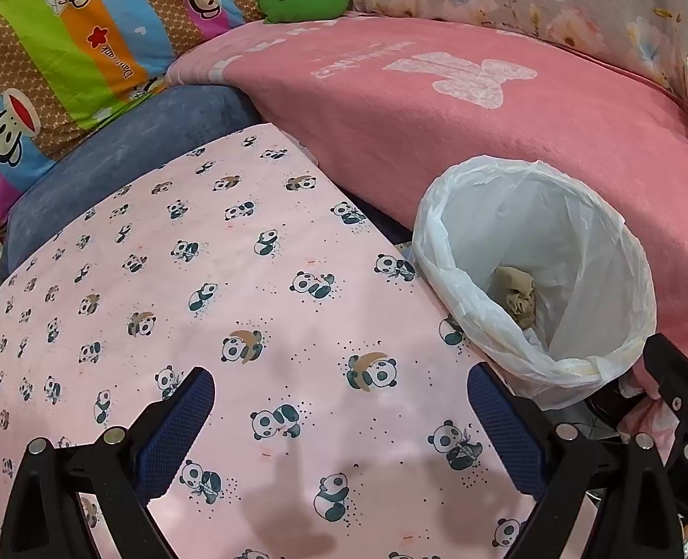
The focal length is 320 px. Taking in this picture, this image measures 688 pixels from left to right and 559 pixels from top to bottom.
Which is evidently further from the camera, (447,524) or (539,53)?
(539,53)

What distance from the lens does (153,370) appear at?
234 millimetres

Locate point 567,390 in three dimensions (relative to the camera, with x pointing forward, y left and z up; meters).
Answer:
(0.185, -0.167, -0.084)

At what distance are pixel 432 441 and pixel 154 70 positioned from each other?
3.899 ft

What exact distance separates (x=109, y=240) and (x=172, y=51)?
33.86 inches

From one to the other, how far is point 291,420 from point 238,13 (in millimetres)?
1296

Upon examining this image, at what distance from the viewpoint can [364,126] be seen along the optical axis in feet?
1.551

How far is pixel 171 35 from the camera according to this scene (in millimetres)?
695

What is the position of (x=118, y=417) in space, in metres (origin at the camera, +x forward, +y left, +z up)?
(0.208, 0.195, -0.122)

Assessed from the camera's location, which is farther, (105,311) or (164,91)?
(164,91)

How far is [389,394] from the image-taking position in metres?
0.208

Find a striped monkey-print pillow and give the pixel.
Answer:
(40,40)

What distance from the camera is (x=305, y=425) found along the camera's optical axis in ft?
0.662

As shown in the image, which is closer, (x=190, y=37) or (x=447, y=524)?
(x=447, y=524)

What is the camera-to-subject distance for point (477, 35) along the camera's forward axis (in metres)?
0.618

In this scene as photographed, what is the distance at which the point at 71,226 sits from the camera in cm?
39.6

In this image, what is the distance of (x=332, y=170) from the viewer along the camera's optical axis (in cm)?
61.3

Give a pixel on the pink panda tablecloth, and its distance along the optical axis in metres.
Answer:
(212, 310), 0.264 metres

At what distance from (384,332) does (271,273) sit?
11.5cm
